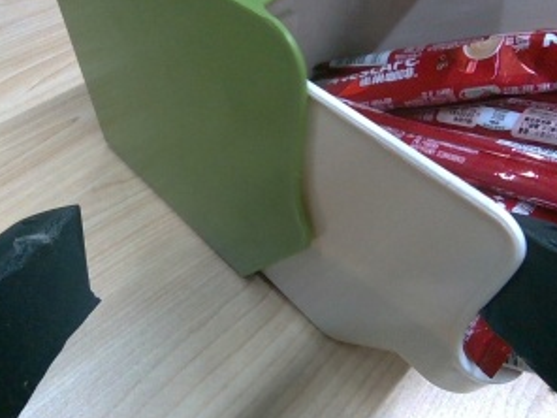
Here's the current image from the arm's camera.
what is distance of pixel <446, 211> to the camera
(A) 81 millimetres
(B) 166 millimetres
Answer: (A)
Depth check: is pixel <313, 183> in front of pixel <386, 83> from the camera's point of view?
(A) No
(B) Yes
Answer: (B)
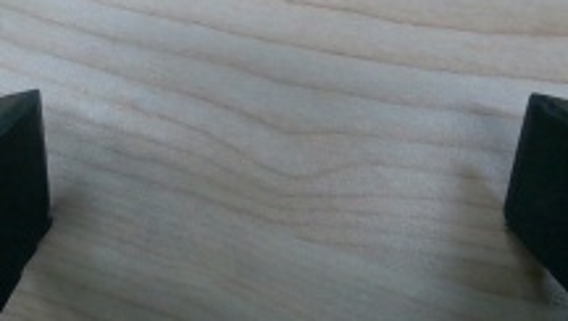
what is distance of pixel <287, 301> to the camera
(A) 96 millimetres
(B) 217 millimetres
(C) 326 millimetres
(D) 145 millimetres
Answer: (A)
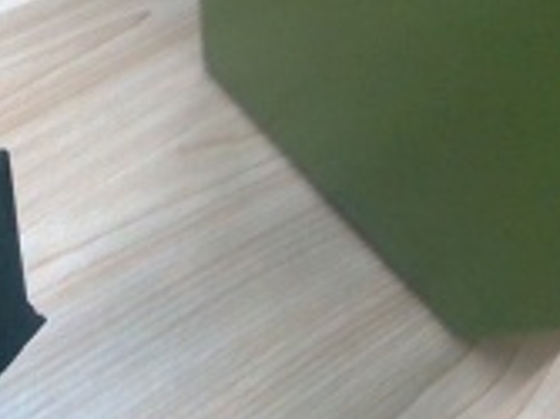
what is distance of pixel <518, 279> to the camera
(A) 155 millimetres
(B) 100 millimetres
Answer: (A)
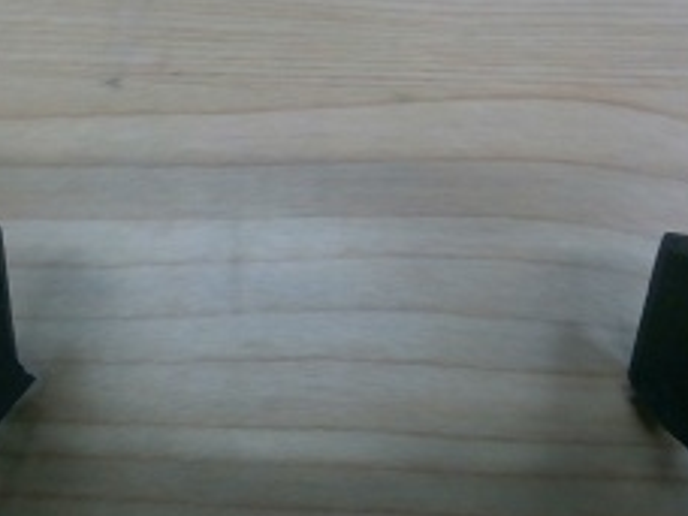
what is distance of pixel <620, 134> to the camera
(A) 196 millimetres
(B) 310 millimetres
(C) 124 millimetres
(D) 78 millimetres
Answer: (C)
